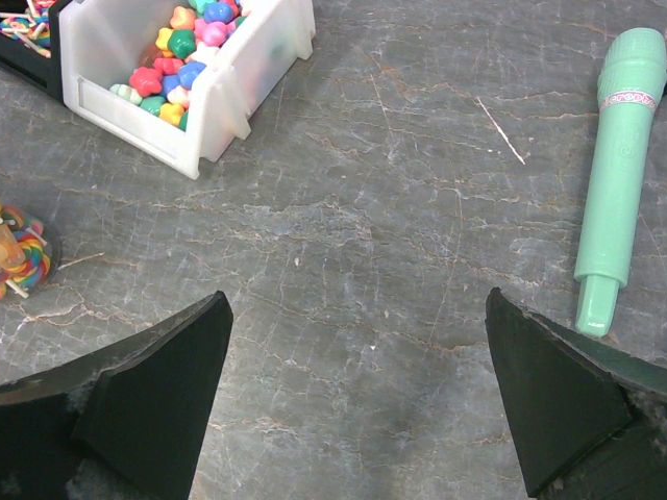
[INFO] depth reading for the spot at (x=427, y=415) (inches): 11.1
[INFO] the candies located at (x=177, y=53) depth from viewpoint (inches): 14.2
[INFO] the white bin located at (x=235, y=94) camera distance (inches): 12.3
[INFO] range delta the spot at (x=3, y=143) minus the spot at (x=620, y=310) (inches): 3.1
